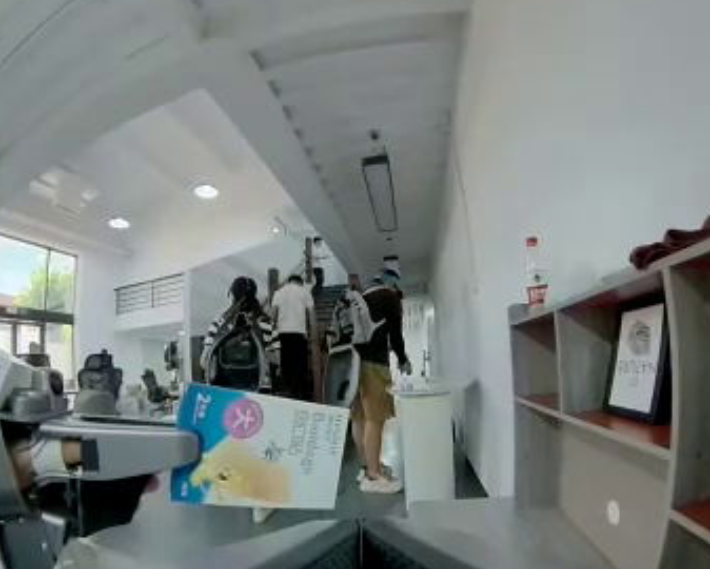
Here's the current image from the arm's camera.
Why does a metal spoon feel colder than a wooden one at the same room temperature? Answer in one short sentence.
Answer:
Metal conducts heat away from your hand faster than wood does.
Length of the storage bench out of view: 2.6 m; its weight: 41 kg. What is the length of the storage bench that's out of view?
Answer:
2.6 m
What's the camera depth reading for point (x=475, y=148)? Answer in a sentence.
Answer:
From the lens, point (x=475, y=148) is about 1.715 m away.
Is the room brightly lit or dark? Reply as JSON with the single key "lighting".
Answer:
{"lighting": "bright"}
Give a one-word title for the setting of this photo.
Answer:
Office
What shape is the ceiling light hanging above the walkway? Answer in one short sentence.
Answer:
It is a long, narrow rectangle.
